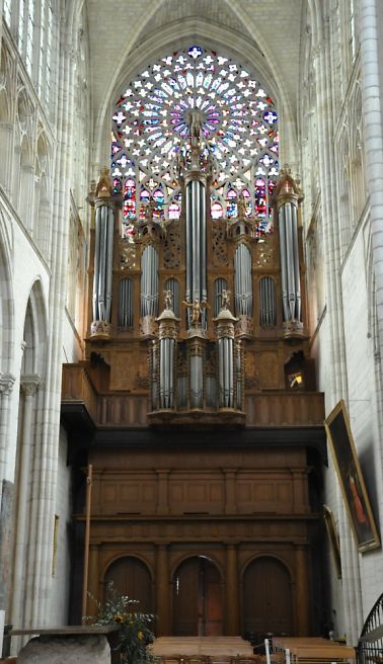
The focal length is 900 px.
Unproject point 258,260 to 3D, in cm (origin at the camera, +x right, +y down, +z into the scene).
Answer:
(203, -215, 2700)

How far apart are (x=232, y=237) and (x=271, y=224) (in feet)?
5.62

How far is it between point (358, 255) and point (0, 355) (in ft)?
24.9

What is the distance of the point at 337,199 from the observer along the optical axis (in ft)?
70.0

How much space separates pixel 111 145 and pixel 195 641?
55.8 feet

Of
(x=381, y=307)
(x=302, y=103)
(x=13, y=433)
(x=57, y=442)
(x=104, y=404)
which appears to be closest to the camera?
(x=381, y=307)

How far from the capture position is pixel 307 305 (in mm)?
26234

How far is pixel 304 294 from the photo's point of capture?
26.5 metres

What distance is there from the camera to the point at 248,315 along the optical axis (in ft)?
85.3

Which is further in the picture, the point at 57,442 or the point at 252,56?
the point at 252,56

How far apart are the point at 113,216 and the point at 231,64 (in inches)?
306

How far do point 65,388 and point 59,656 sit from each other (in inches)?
536

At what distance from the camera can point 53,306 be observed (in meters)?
20.8

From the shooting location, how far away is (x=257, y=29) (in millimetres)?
29234

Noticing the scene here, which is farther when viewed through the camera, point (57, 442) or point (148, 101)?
point (148, 101)

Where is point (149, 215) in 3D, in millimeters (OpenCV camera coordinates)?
(-1274, -3544, 27172)

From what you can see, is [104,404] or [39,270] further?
[104,404]

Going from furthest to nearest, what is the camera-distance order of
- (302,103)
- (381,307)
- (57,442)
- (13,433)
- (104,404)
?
1. (302,103)
2. (104,404)
3. (57,442)
4. (13,433)
5. (381,307)

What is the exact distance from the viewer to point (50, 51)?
22.4 metres

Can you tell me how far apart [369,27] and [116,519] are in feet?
44.3

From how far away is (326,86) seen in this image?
22.4 meters

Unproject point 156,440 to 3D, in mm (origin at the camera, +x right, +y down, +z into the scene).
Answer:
(-927, 2887, 23781)

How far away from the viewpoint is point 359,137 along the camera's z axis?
19281 mm
